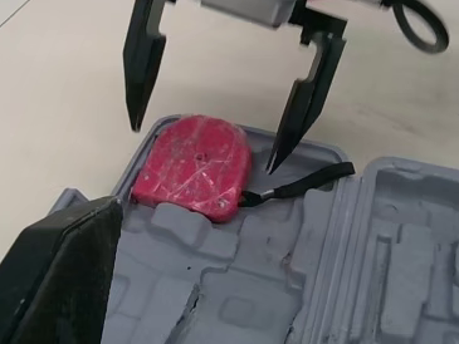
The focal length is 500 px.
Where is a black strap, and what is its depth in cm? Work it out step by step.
Pixel: (328, 175)
Edges: (239, 203), (353, 168)
Span in pixels = √((353 - 239)² + (203 - 168)²) = 119 px
Actual span ≈ 6.5 cm
Depth = focal length · actual span / span in pixels = 500 · 6.5 / 119 = 27.3 cm
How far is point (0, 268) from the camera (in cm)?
6.6
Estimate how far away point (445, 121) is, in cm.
32.5
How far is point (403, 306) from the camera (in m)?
0.223
